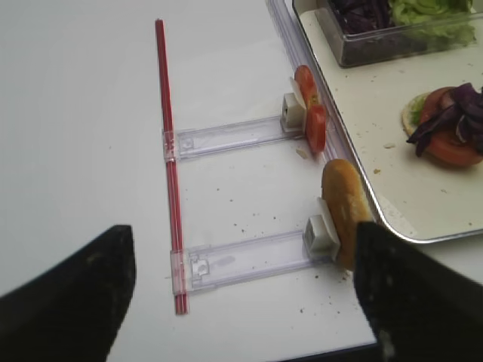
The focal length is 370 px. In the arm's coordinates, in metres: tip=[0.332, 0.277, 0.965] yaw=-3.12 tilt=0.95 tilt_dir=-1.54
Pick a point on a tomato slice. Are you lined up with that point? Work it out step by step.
Tomato slice: pixel (315, 115)
Spot straight below the gripper: (249, 341)
Gap right in the picture ~ 0.068 m
Gap up in the picture ~ 0.185 m
Picture right, in the arm's axes = (cos(yaw), sin(yaw)) = (cos(-3.12), sin(-3.12)) = (-1.000, -0.022)
Picture up, in the arm's axes = (-sin(yaw), cos(yaw)) = (0.022, -1.000)
Move = gap right * picture right + gap up * picture up = 0.068 * (-1.000, -0.022) + 0.185 * (0.022, -1.000) = (-0.064, -0.186) m
Goal = tip + move = (0.332, 0.277) + (-0.064, -0.186) = (0.268, 0.091) m
Length of the move = sqrt((-0.064)**2 + (-0.186)**2) = 0.197 m
Lined up (within 0.02 m)? 0.197 >= 0.02, so no
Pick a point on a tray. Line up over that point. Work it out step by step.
Tray: pixel (428, 203)
Spot straight below the gripper: (249, 341)
Gap right in the picture ~ 0.172 m
Gap up in the picture ~ 0.114 m
Picture right, in the arm's axes = (cos(yaw), sin(yaw)) = (cos(-3.12), sin(-3.12)) = (-1.000, -0.022)
Picture up, in the arm's axes = (-sin(yaw), cos(yaw)) = (0.022, -1.000)
Move = gap right * picture right + gap up * picture up = 0.172 * (-1.000, -0.022) + 0.114 * (0.022, -1.000) = (-0.169, -0.118) m
Goal = tip + move = (0.332, 0.277) + (-0.169, -0.118) = (0.163, 0.159) m
Length of the move = sqrt((-0.169)**2 + (-0.118)**2) = 0.206 m
Lined up before the move (within 0.02 m)? 0.206 >= 0.02, so no
